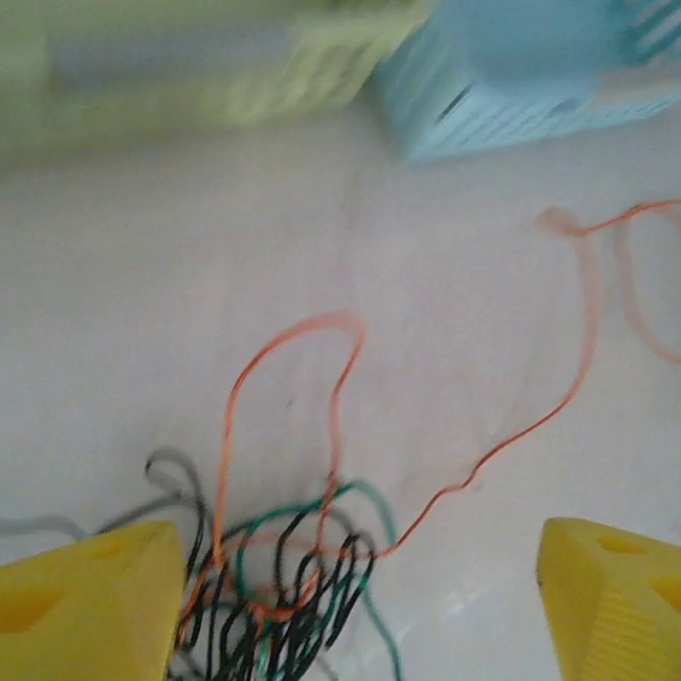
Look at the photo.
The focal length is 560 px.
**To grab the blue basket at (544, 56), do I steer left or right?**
Right.

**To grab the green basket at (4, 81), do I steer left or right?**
Left.

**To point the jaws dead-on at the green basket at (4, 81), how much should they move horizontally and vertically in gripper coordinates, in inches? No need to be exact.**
4 inches to the left / 3 inches up.

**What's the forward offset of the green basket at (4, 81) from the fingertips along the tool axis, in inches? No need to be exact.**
4 inches.

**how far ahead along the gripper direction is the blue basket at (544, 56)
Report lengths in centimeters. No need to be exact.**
32 centimeters.

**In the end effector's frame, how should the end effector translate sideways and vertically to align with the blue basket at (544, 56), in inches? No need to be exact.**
5 inches to the right / 3 inches up.

